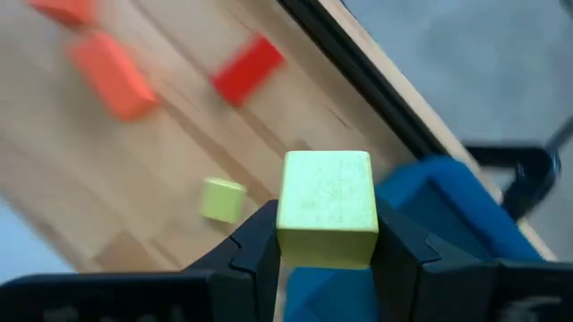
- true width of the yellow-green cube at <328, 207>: 2.9 centimetres.
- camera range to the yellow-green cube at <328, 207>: 8.3 centimetres.
